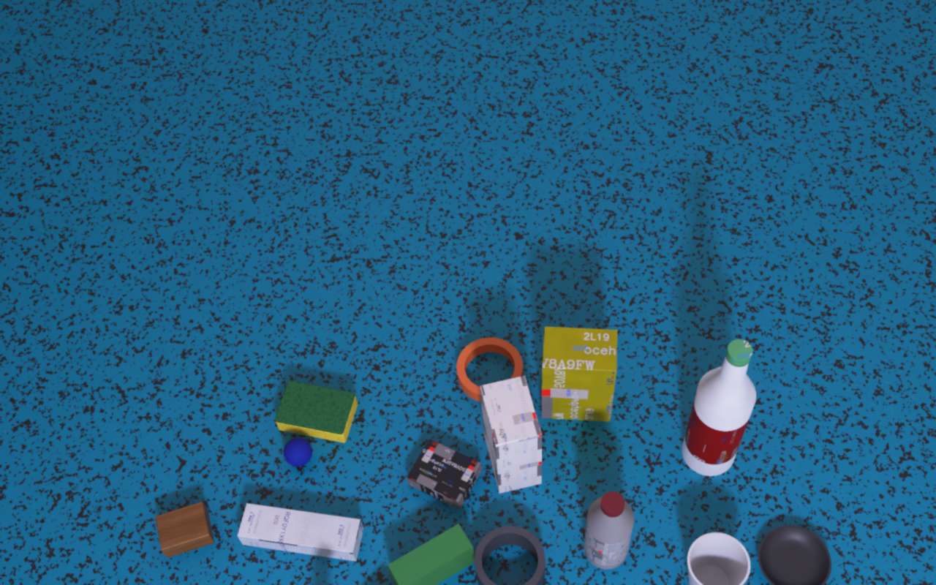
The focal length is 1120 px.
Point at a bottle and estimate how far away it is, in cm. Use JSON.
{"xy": [720, 413], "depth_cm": 144.5}
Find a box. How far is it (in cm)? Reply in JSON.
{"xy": [512, 433], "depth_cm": 147.5}
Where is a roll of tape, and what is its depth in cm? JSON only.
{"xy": [481, 349], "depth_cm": 172.0}
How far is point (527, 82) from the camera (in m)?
2.026
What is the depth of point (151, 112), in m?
2.035
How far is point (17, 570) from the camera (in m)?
1.583
